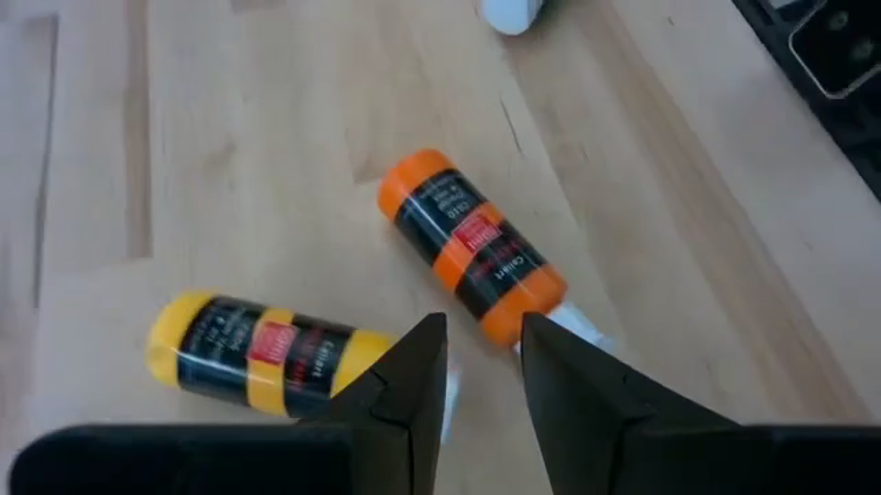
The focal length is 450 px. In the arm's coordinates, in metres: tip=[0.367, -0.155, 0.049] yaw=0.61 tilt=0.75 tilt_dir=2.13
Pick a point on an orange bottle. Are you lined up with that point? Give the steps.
Orange bottle: pixel (490, 267)
Going straight down, the gripper lands at: (464, 369)
Gap right in the image ≈ 0.007 m
Gap up in the image ≈ 0.029 m
Image right, in the arm's axes = (cos(yaw), sin(yaw)) = (cos(0.61), sin(0.61)) = (0.820, 0.573)
Image up, in the arm's axes = (-sin(yaw), cos(yaw)) = (-0.573, 0.820)
Move = gap right * image right + gap up * image up = 0.007 * (0.820, 0.573) + 0.029 * (-0.573, 0.820) = (-0.011, 0.028) m
Goal = tip + move = (0.367, -0.155) + (-0.011, 0.028) = (0.356, -0.127) m
Length of the move = sqrt((-0.011)^2 + 0.028^2) = 0.030 m
Lined up (within 0.02 m)? 0.030 >= 0.02, so no
